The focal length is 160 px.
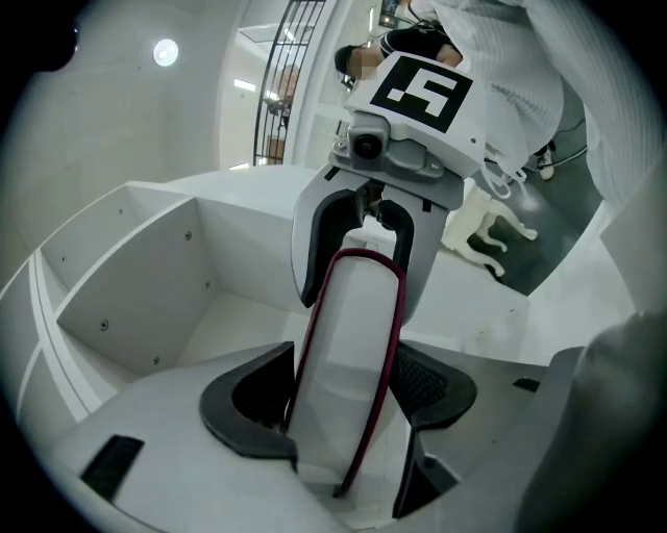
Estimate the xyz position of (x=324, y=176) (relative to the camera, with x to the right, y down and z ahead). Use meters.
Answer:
(-0.009, -0.067, 0.109)

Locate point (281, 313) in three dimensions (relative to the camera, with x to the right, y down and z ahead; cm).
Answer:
(-13.1, 11.5, 35.8)

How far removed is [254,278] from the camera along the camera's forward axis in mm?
306

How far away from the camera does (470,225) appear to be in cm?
76.7

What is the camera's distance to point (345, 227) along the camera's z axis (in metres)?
0.139

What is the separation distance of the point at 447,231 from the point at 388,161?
38.38 inches

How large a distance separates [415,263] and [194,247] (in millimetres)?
336

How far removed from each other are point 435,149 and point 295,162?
3811 millimetres

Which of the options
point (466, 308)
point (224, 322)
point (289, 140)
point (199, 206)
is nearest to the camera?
point (199, 206)

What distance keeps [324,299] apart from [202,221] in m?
0.287

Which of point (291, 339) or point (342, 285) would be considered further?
point (291, 339)

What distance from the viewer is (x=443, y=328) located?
40.5 cm

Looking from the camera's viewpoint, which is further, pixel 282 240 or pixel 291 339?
pixel 291 339

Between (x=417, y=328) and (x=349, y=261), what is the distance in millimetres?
434

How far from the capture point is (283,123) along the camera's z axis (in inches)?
105.55

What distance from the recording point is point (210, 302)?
30.5 cm

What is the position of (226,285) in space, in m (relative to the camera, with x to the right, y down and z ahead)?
(-0.270, 0.049, 0.340)

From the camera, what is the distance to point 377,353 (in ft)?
0.232

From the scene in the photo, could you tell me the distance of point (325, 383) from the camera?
64 millimetres

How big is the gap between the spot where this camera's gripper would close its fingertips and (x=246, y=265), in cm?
26.0

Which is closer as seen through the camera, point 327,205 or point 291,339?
point 327,205

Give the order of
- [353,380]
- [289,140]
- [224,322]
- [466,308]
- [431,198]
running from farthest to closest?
[289,140] → [466,308] → [224,322] → [431,198] → [353,380]

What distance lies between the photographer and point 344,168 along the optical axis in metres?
0.103

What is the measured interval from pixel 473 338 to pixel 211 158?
4.704 m

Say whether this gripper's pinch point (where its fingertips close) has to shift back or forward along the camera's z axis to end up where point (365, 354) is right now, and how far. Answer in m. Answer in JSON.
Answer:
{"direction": "back", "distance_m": 0.040}

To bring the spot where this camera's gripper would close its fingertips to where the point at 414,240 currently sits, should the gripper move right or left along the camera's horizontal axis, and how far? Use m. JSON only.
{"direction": "right", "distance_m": 0.042}

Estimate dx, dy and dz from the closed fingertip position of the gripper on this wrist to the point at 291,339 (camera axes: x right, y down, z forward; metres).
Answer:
(-0.108, 0.109, 0.210)
